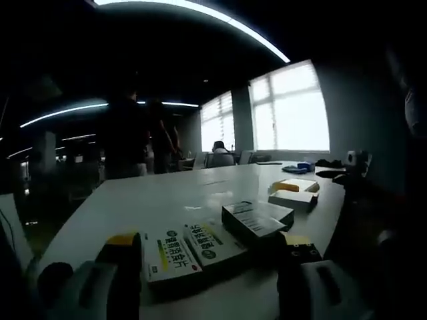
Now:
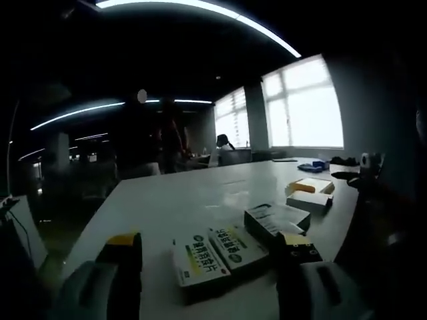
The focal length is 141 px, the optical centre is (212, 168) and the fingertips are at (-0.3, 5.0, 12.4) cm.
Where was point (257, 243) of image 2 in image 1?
[234, 240]
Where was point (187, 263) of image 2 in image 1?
[157, 258]
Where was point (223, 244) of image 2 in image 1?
[197, 240]
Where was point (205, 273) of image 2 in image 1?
[174, 268]
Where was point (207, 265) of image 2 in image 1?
[177, 260]
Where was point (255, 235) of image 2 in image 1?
[232, 231]
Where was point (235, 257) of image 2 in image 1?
[209, 253]
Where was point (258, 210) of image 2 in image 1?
[237, 206]
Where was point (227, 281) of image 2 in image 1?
[199, 278]
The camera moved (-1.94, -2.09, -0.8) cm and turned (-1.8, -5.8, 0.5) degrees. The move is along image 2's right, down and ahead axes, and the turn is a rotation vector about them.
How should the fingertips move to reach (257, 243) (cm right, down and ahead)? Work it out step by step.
In image 1: (234, 240)
Lens distortion: too large to triangulate
Depth by eye ~ 19.0 cm
Right of the camera ~ 7.0 cm
Down from the camera ~ 11.8 cm
Offset = (right, down, depth) - fingertips = (7.0, 11.8, 19.0) - (-0.3, 5.0, 12.4) = (7.3, 6.8, 6.6) cm
Between the fingers? no
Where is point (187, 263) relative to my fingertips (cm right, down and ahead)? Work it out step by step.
In image 1: (157, 258)
Lens distortion: significant, but it mostly cancels in the depth
Corrected for the turn = (157, 258) rotated by (1.8, 5.8, -0.5) degrees = (174, 249)
Disparity in y = 249 - 263 = -14 px
Pixels from centre = 249 - 168 = 81 px
Depth = (focal length * move down - pixels from centre * move ahead) / disparity = (141 * (-2.09) - 81 * (-0.8)) / (-14) = (-294.69 - (-64.8)) / (-14) = -229.89 / (-14) = 16.4 cm
Right of the camera ~ -3.5 cm
Down from the camera ~ 13.5 cm
Offset = (right, down, depth) - fingertips = (-3.5, 13.5, 16.4) - (-0.3, 5.0, 12.4) = (-3.2, 8.5, 4.0) cm
Between the fingers? no
